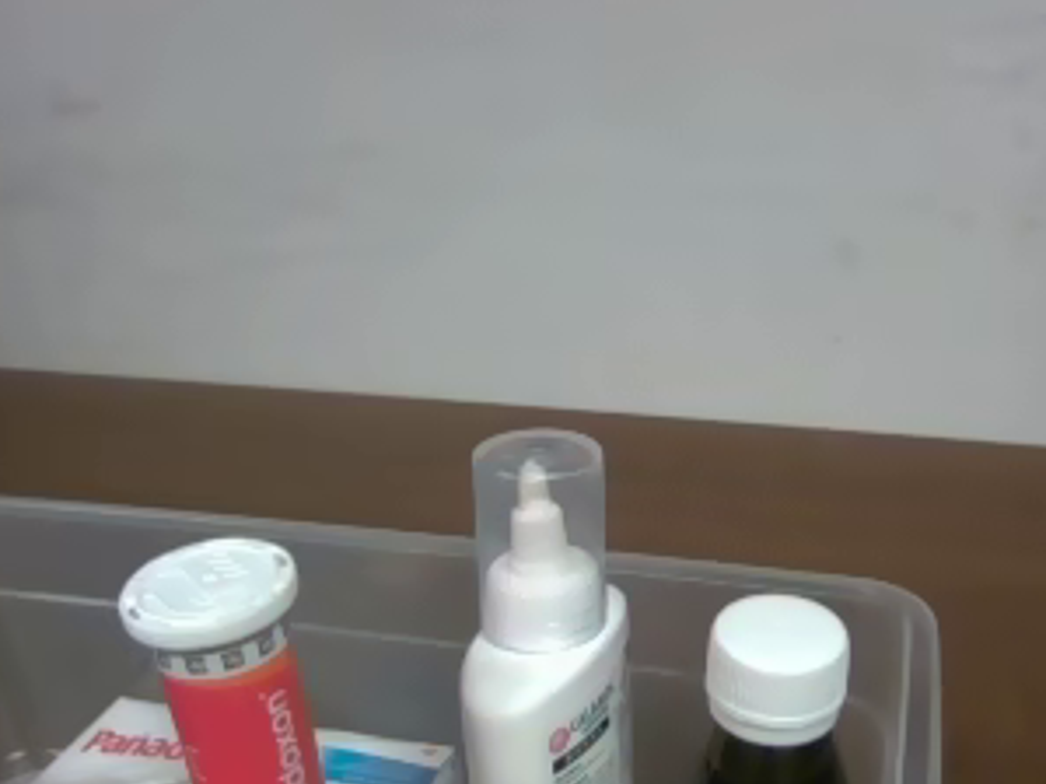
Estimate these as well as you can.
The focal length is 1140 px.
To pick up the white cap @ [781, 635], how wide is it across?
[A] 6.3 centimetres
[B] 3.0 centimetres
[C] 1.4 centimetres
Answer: B
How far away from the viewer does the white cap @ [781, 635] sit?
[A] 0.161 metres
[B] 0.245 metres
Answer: B
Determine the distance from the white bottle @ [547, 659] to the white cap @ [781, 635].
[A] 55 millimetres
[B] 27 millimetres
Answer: A
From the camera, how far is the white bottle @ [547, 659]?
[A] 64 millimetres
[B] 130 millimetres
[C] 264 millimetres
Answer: C
